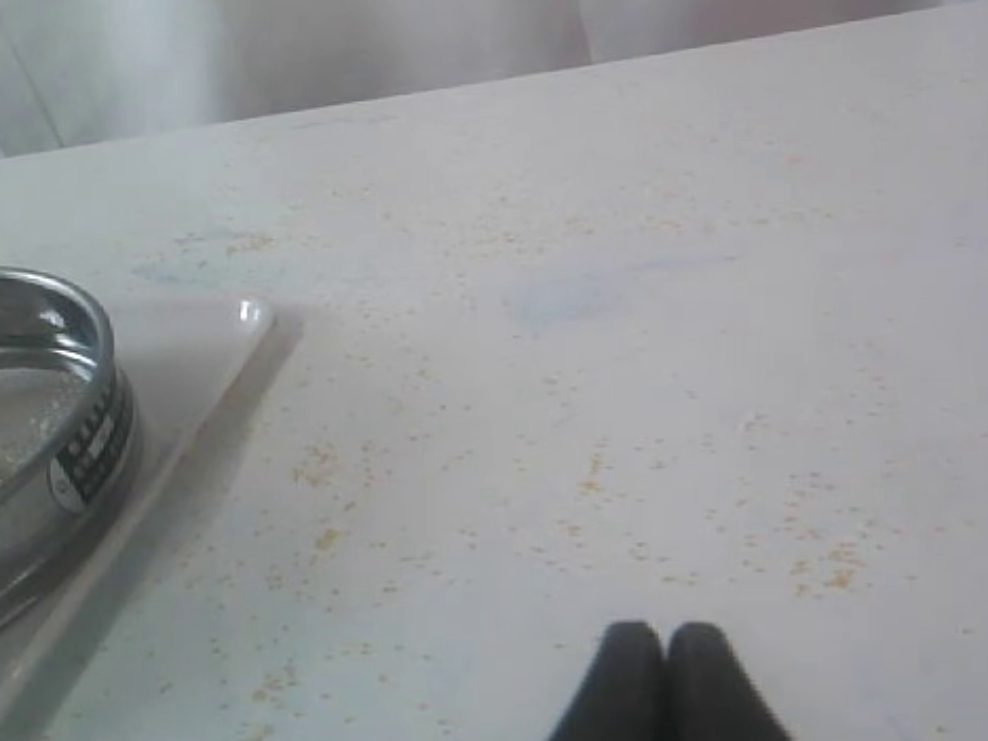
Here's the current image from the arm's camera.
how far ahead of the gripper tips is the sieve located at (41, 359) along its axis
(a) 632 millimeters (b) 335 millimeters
b
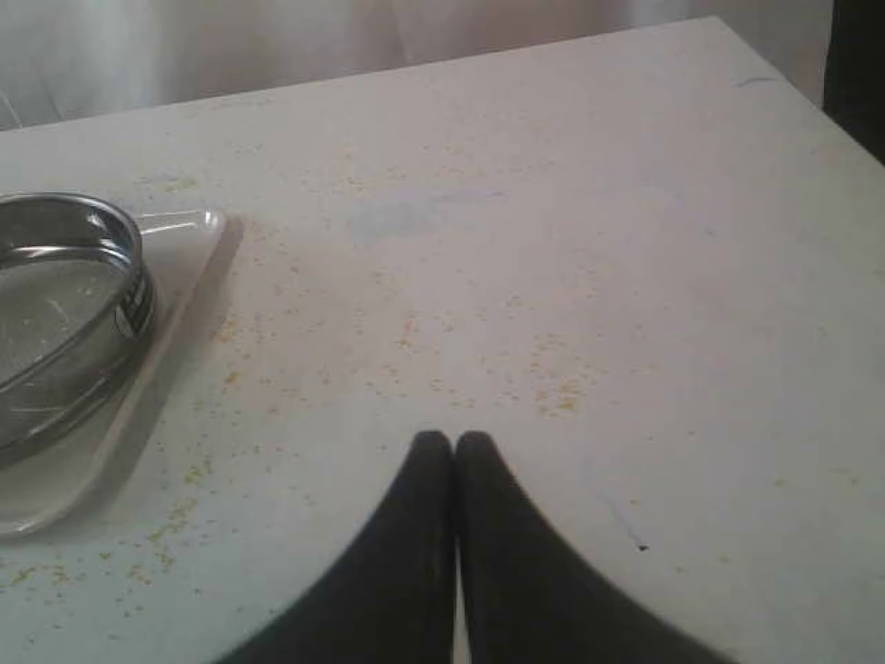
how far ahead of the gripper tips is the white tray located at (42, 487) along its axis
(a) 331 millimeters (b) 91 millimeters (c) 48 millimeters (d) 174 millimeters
d
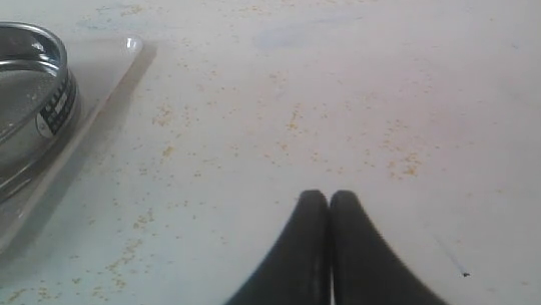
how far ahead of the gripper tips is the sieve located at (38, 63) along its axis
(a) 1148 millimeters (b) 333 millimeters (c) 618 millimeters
b
